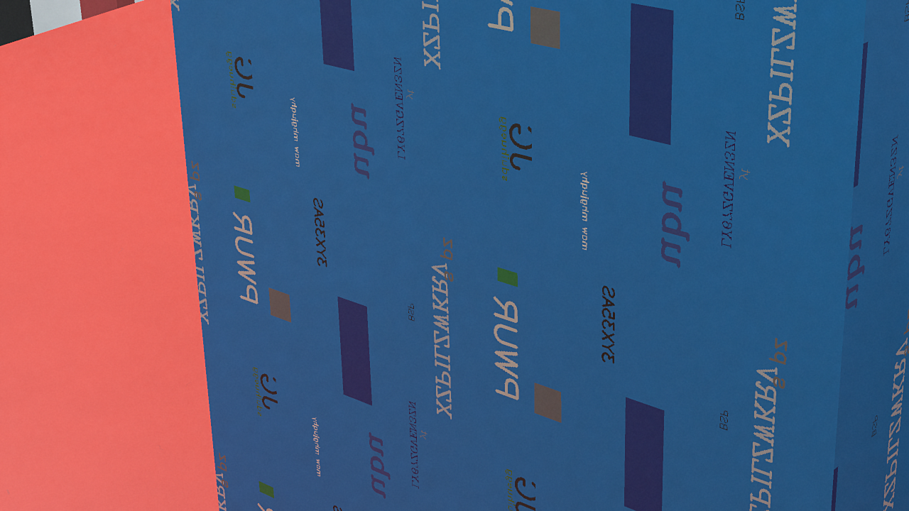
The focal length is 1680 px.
Pixel (670, 436) sits 0.308 metres from the camera.
Looking through the camera, pixel (398, 167) is about 0.333 metres away.
The distance between the lens and pixel (665, 10) is 0.279 metres.
Seen from the camera, pixel (786, 320) lies at a depth of 0.283 metres.
From where the picture was taken, pixel (883, 313) is about 0.286 metres away.
